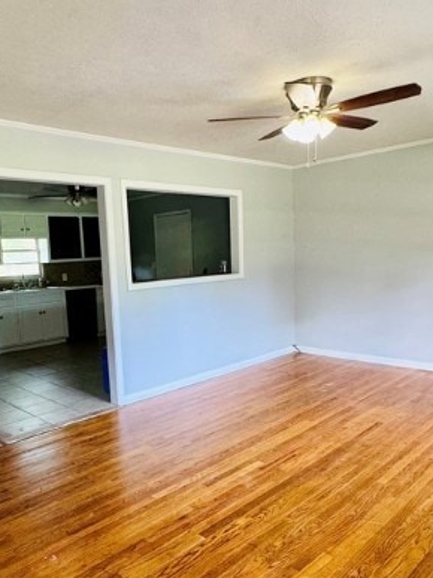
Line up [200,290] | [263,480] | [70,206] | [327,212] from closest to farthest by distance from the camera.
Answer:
[263,480], [200,290], [327,212], [70,206]

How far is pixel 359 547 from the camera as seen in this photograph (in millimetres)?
2191

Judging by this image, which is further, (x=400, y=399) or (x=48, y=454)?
(x=400, y=399)

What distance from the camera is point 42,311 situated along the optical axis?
262 inches

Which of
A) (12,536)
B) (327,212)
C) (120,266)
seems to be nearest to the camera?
(12,536)

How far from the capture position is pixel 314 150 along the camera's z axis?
17.0ft

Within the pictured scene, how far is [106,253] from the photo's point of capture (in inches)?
160

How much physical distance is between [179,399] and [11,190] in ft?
13.1

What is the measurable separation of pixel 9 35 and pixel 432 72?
2.46 m

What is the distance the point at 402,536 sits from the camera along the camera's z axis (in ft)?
7.47

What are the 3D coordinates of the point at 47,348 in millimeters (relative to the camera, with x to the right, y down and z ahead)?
(-2507, 908, 6512)

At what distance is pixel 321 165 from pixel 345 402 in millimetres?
2978

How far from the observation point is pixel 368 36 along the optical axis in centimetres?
248

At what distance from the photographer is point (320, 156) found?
18.1 ft

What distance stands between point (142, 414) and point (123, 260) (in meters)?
1.40

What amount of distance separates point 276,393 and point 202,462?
1595mm

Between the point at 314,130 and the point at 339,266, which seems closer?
the point at 314,130

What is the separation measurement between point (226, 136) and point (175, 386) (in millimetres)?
2464

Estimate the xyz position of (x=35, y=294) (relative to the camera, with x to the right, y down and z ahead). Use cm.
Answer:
(-268, 12, 654)

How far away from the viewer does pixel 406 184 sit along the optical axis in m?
5.23

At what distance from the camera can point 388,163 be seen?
5.33 m

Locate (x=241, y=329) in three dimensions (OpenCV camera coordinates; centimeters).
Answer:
(26, 51, 545)

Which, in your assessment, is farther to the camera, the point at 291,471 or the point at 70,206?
the point at 70,206
